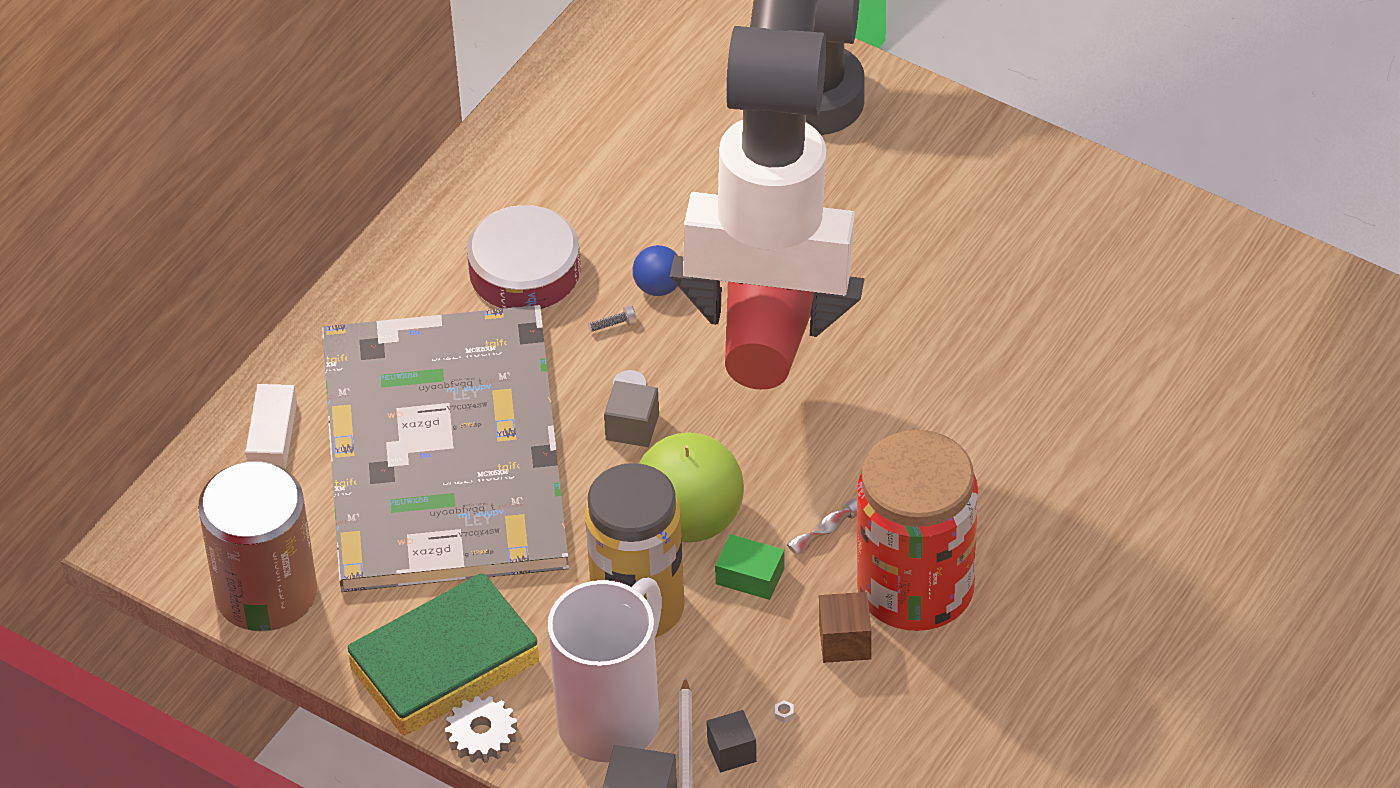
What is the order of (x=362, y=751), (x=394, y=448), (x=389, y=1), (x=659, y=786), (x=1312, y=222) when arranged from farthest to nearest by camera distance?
(x=1312, y=222)
(x=362, y=751)
(x=389, y=1)
(x=394, y=448)
(x=659, y=786)

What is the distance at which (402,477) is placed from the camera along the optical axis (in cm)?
318.6

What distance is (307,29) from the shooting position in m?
3.58

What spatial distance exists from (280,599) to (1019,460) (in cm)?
55.2

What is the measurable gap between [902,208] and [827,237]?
298mm

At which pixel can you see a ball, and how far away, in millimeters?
(654, 270), 3283 millimeters

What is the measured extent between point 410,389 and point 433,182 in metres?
0.22

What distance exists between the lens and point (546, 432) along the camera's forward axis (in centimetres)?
320.9

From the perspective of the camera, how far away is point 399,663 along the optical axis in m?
3.06

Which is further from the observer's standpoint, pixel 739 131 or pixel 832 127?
pixel 832 127

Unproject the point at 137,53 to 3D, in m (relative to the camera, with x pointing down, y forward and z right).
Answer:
(-0.263, 3.362, -0.434)

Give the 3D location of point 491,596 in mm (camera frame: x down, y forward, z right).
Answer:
(144, 3098, -148)

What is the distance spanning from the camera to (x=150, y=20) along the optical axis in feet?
11.02

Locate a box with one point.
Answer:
(271,424)

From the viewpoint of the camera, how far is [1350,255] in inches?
130.68

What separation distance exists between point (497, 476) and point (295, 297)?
625 mm

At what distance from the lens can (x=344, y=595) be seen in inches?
123.51

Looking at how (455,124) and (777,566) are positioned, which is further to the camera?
(455,124)

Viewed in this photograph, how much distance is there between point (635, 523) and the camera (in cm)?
300.7
